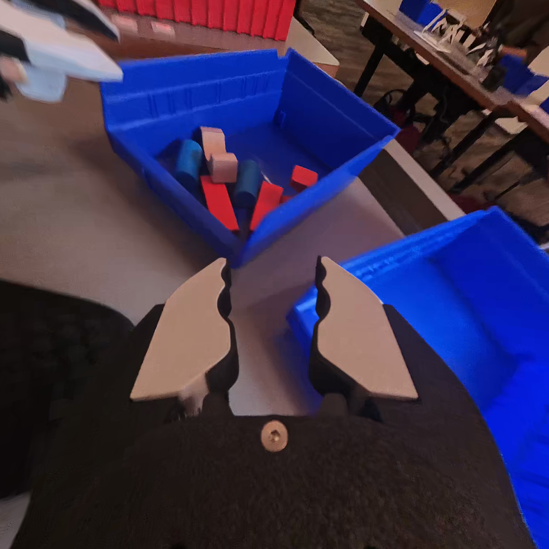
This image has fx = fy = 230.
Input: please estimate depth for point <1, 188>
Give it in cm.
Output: 23.1 cm
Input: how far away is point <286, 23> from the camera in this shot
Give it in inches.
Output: 20.8 in
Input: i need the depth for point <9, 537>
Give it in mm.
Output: 136 mm
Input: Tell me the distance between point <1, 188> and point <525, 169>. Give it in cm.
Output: 417.2 cm
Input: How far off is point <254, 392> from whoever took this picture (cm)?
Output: 20.9 cm
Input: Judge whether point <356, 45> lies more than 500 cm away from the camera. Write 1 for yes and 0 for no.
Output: 0
